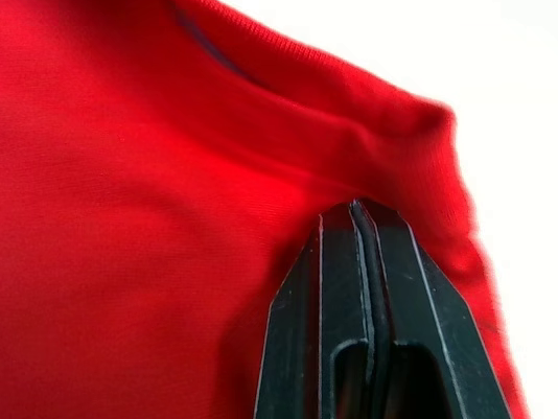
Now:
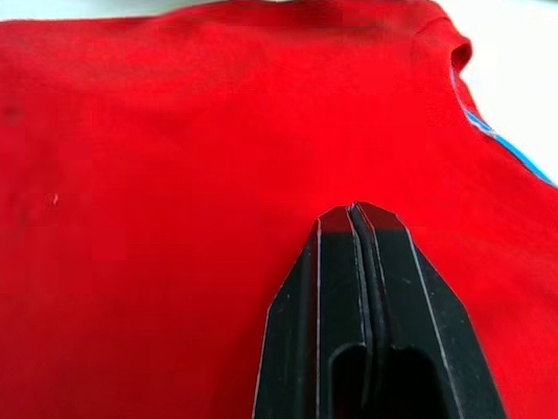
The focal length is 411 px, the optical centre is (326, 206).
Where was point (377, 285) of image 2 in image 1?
on the gripper
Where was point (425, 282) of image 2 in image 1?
on the gripper
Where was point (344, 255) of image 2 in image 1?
on the gripper
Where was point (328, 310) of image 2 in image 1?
on the gripper
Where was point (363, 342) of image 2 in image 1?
on the gripper
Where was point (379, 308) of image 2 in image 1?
on the gripper
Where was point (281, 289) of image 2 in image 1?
on the gripper
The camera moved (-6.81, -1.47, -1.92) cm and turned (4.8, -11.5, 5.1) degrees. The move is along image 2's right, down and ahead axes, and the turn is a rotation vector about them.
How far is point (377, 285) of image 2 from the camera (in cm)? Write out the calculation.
Match in image 1: it moves with the camera, so can't triangulate
Depth by eye ≈ 6.4 cm
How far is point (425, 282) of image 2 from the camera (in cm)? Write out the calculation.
Match in image 1: it moves with the camera, so can't triangulate
Depth by eye ≈ 6.5 cm
